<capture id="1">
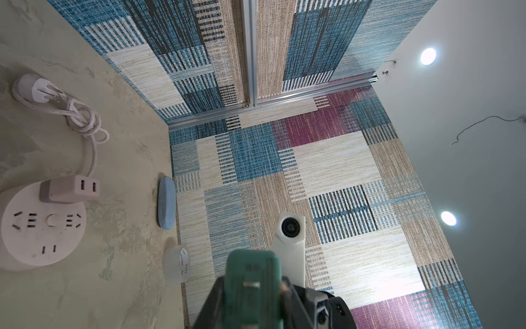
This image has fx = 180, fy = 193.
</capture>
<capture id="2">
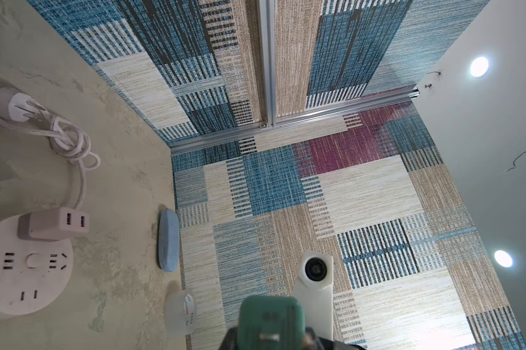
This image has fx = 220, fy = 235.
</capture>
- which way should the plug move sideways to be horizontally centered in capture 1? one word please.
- Right.
